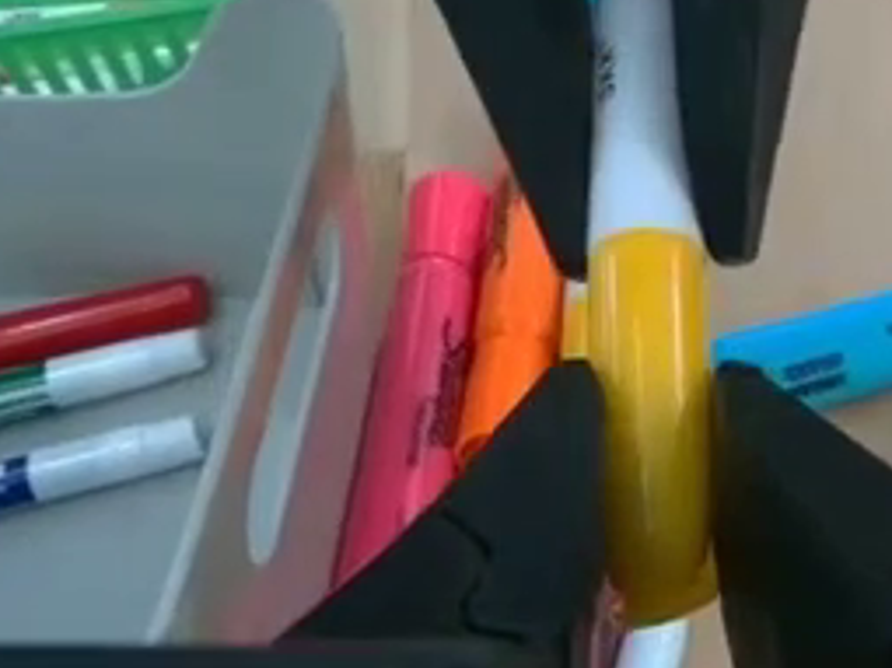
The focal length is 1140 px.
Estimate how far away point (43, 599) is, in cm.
20.0
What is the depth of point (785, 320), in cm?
22.0
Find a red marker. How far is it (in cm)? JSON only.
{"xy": [15, 337], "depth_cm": 23.1}
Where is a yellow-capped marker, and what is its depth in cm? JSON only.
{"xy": [645, 250], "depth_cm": 11.1}
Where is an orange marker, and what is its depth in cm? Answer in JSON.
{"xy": [522, 288], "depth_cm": 22.9}
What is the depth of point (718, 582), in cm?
9.9
